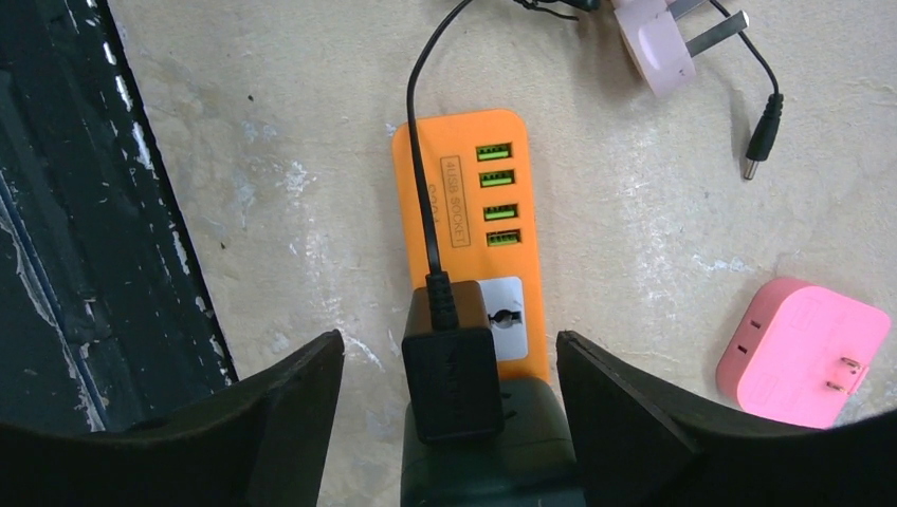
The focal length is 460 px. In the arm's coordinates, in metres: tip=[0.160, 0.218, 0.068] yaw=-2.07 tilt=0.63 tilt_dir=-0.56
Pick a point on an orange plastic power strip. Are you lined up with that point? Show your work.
Orange plastic power strip: pixel (475, 147)
Spot straight below the gripper: (451, 340)
Gap right in the picture ≈ 0.009 m
Gap up in the picture ≈ 0.062 m
Picture right, in the arm's axes = (cos(yaw), sin(yaw)) = (cos(-2.07), sin(-2.07)) = (-0.479, -0.878)
Picture up, in the arm's axes = (-sin(yaw), cos(yaw)) = (0.878, -0.479)
Move = gap right * picture right + gap up * picture up = 0.009 * (-0.479, -0.878) + 0.062 * (0.878, -0.479) = (0.050, -0.038) m
New position = tip + move = (0.160, 0.218) + (0.050, -0.038) = (0.210, 0.180) m
Length of the move = sqrt(0.050^2 + (-0.038)^2) = 0.063 m
Lined up (within 0.02 m)? 0.063 >= 0.02, so no
